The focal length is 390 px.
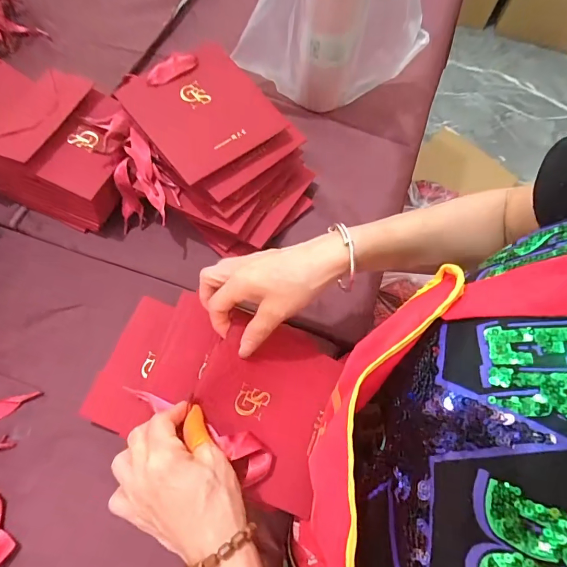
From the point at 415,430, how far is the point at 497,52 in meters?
2.582

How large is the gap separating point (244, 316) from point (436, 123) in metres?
1.882

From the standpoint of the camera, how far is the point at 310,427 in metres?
0.365

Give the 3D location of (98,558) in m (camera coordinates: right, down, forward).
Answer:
(-0.177, 0.264, 0.370)

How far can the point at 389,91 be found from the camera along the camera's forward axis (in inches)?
23.50

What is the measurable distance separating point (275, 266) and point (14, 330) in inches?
13.31

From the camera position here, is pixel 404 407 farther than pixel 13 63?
No

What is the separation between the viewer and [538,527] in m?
0.140

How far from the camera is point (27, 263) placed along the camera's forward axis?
18.86 inches

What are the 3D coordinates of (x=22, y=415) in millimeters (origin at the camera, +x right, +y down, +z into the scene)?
(-277, 140, 409)

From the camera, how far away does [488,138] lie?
1858 millimetres

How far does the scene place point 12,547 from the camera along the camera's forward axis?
1.196 feet

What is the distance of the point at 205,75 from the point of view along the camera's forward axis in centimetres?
43.4

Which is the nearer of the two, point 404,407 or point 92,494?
point 404,407

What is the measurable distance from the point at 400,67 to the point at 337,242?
38.2 cm

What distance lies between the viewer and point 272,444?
352mm

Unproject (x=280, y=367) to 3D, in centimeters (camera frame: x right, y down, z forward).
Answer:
(-0.3, 8.0, 36.6)

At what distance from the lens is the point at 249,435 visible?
1.098 ft

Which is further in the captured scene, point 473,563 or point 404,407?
point 404,407

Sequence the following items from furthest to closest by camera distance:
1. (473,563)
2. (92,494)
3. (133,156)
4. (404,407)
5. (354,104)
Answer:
1. (354,104)
2. (133,156)
3. (92,494)
4. (404,407)
5. (473,563)

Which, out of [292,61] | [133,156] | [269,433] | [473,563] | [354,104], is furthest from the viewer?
[354,104]

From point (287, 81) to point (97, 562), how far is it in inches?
24.65

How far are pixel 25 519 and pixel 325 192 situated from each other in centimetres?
49.7
